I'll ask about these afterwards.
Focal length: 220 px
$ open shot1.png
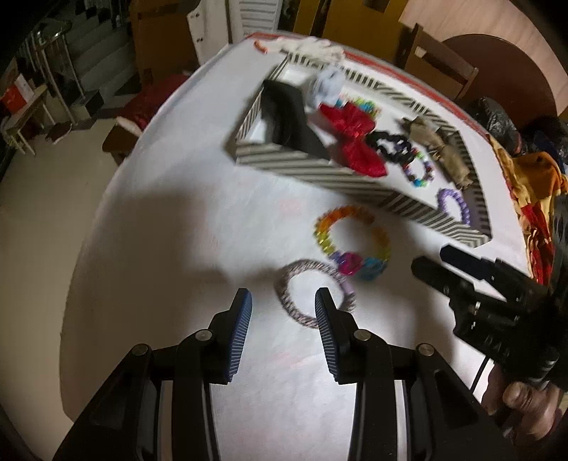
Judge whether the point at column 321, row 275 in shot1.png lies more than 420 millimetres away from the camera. no
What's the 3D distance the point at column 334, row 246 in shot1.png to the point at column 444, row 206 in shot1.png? 177 millimetres
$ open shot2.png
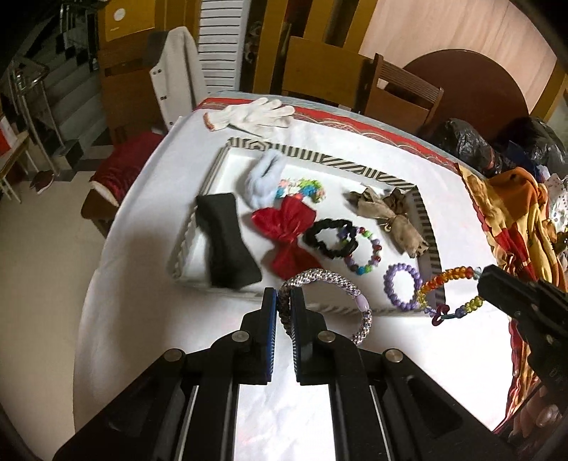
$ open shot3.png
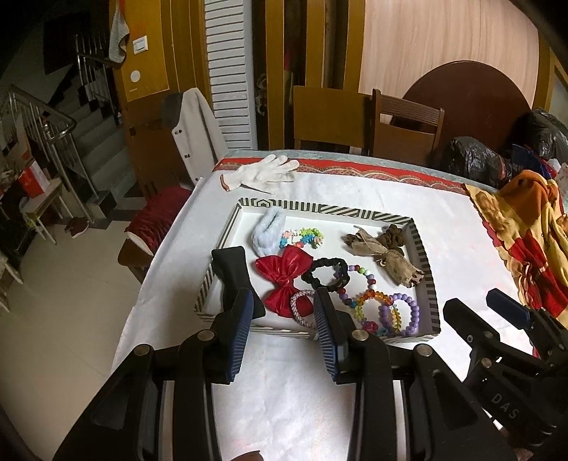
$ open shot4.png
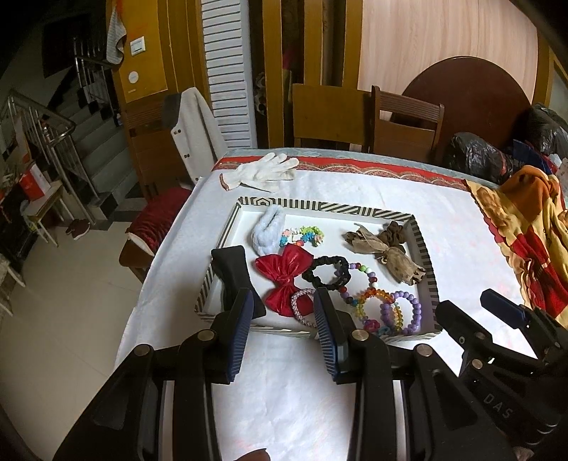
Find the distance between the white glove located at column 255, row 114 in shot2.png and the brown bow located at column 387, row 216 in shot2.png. 321 millimetres
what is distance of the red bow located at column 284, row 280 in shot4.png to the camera 291 millimetres
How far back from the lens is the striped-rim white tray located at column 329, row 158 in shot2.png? 315 millimetres
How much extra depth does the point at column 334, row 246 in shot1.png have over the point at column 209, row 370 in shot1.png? 120 millimetres
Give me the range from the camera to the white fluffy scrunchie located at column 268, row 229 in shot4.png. 316 millimetres
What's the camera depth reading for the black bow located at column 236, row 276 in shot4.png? 275 millimetres
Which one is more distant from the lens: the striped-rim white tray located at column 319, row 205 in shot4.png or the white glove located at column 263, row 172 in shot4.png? the white glove
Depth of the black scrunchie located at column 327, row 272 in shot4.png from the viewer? 322 millimetres
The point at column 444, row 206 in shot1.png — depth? 226 millimetres
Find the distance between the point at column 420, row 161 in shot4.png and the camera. 878 millimetres
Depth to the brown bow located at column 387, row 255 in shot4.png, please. 311 millimetres
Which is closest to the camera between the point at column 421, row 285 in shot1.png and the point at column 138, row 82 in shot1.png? the point at column 421, row 285 in shot1.png
